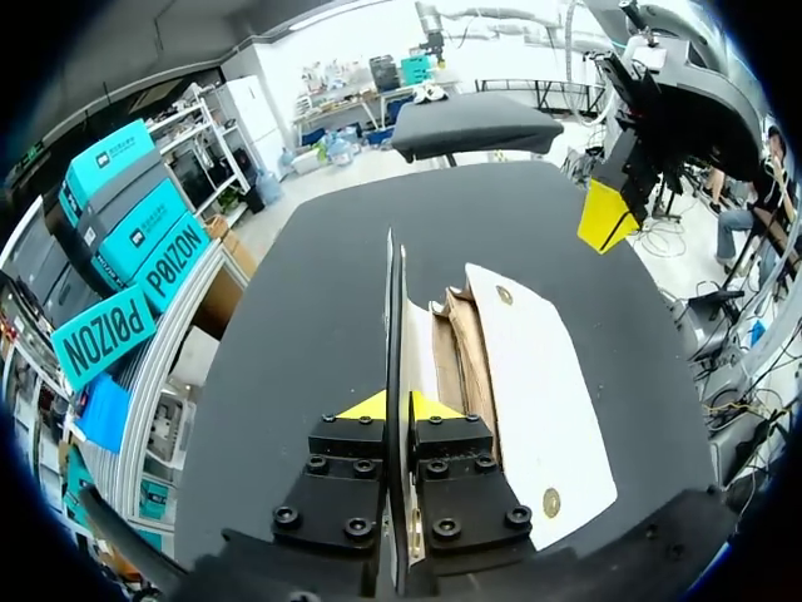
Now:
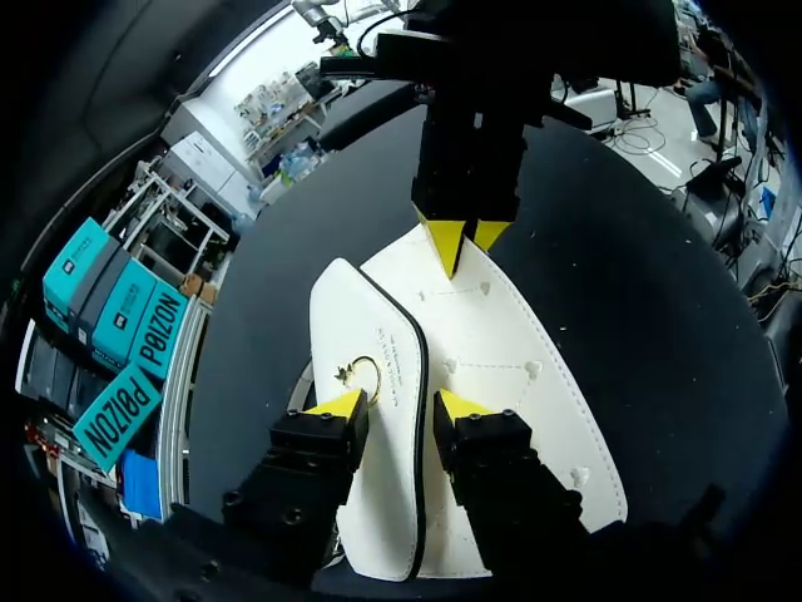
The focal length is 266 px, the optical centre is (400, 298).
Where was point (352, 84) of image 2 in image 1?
[428, 95]
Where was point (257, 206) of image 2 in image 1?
[285, 169]
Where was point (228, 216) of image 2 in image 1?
[255, 169]
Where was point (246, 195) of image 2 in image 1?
[279, 155]
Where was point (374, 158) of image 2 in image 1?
[469, 198]
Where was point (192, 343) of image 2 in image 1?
[202, 286]
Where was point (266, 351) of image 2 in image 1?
[349, 339]
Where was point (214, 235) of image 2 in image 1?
[236, 182]
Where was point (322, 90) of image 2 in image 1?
[391, 86]
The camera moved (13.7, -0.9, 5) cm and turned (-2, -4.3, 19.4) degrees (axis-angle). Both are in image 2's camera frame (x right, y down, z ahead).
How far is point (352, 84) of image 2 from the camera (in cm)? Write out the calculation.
In image 1: (428, 95)
Lens distortion: too large to triangulate
Estimated depth ≈ 138.8 cm
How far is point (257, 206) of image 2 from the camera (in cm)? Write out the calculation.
In image 1: (285, 169)
Lens distortion: too large to triangulate
Estimated depth ≈ 374.8 cm
